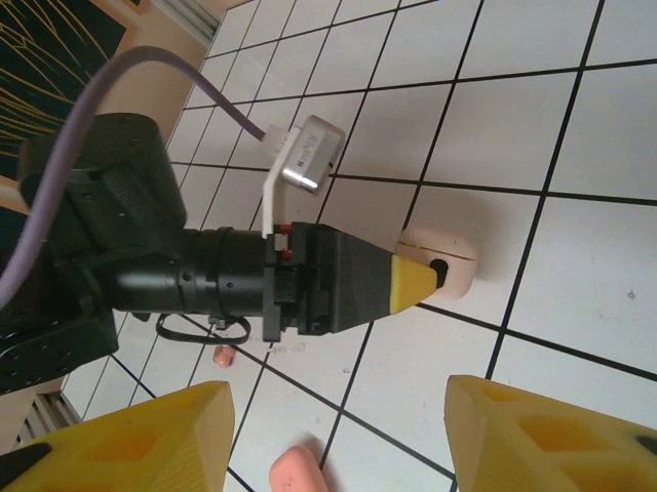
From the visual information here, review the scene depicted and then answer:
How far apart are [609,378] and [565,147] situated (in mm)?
156

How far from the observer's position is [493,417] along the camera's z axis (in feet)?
0.225

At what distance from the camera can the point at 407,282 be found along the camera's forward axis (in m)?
0.233

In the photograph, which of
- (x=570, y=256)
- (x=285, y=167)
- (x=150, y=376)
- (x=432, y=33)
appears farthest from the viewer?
(x=150, y=376)

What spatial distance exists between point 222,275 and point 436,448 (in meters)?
0.183

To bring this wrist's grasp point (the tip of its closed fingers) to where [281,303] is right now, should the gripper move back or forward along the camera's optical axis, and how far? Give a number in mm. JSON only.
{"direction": "forward", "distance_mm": 127}

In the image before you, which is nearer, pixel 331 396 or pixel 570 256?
pixel 570 256

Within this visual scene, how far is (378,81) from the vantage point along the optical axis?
42.1cm

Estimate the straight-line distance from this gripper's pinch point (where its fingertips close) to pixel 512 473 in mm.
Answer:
42

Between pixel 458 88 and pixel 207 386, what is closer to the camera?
pixel 207 386

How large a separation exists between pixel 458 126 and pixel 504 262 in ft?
0.424

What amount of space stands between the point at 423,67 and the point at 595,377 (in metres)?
0.302

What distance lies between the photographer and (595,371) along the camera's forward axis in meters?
0.232

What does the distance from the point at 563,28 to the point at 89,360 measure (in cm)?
40.9

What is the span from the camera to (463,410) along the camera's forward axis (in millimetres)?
80

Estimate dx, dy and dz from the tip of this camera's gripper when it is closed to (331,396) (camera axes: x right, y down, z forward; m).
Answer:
(0.000, 0.086, 0.241)

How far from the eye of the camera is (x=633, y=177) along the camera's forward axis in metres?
0.252

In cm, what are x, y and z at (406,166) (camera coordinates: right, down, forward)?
(7.0, -7.5, 36.4)

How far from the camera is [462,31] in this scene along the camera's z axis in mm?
373

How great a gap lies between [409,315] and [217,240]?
0.158 metres

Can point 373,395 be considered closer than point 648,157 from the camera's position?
No

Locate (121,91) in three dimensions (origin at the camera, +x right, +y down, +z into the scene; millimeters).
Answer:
(-357, -274, 695)

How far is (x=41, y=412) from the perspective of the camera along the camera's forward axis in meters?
0.652

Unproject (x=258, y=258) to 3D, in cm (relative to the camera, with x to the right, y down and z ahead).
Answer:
(-4.1, 0.5, 23.8)

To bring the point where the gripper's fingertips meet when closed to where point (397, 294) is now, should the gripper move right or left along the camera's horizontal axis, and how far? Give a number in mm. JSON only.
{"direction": "right", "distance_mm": 38}

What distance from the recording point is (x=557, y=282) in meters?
0.259

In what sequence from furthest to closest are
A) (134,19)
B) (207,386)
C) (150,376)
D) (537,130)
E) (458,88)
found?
(134,19) > (150,376) > (458,88) > (537,130) > (207,386)
